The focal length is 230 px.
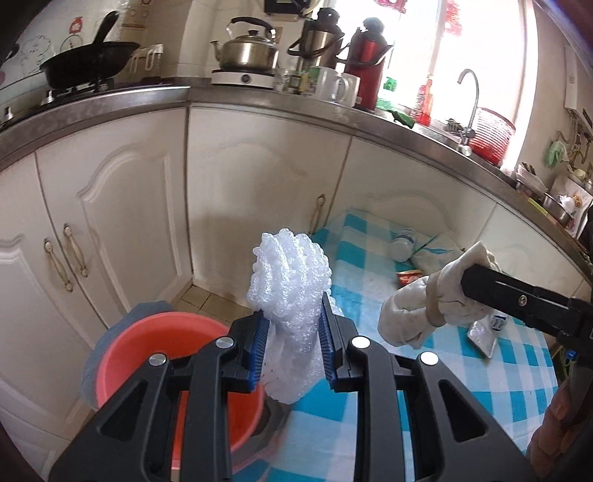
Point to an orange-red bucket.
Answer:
(174, 356)

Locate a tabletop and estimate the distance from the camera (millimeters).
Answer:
(374, 274), 325 millimeters

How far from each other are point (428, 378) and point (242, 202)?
58.4cm

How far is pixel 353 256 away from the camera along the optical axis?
354mm

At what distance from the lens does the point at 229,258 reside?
0.722 m

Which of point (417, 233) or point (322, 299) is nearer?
point (322, 299)

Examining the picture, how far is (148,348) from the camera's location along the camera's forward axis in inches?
10.49

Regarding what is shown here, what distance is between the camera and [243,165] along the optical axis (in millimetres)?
529

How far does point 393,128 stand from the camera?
0.374 meters

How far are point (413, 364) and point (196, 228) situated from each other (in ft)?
2.374

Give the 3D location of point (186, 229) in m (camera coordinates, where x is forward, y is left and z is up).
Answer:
(0.703, 0.355, 0.044)

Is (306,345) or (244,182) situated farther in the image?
(244,182)

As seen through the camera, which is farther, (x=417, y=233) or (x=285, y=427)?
(x=417, y=233)

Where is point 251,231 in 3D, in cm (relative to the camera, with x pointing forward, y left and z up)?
(63.4, 11.7, 3.1)

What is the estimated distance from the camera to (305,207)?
548 mm

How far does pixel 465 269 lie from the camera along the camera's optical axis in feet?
0.320

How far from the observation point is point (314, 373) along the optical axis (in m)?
0.118

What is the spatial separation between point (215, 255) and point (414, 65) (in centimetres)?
119.0

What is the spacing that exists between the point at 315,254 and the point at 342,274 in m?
0.200
